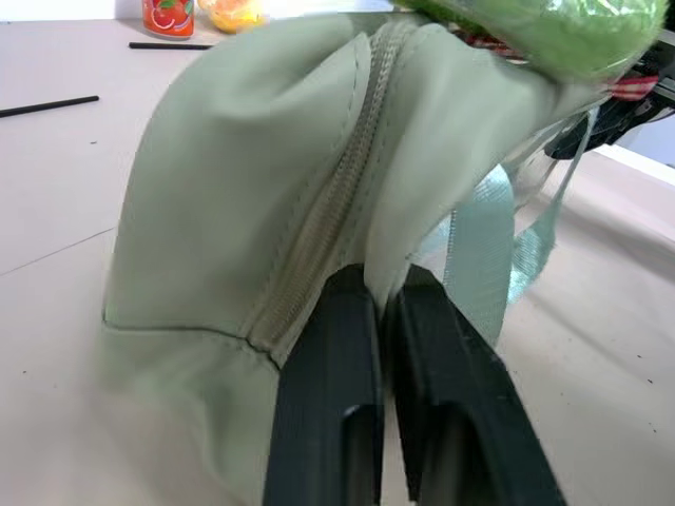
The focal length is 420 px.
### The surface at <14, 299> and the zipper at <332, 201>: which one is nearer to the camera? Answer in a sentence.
The surface at <14, 299> and the zipper at <332, 201> differ in depth, and the closer of them is the zipper at <332, 201>.

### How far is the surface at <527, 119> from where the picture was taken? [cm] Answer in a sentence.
The estimated depth of the surface at <527, 119> from the camera is 8.9 centimetres.

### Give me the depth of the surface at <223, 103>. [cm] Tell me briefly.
The depth of the surface at <223, 103> is 9.4 centimetres.

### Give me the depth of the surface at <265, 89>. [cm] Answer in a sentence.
The range from the camera to the surface at <265, 89> is 9.5 centimetres.

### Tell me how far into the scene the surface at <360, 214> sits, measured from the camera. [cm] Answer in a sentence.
From the viewpoint of this photo, the surface at <360, 214> is 9.6 centimetres away.

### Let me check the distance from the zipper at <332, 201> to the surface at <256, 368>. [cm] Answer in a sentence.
A straight line from the zipper at <332, 201> to the surface at <256, 368> would be 5.5 centimetres long.

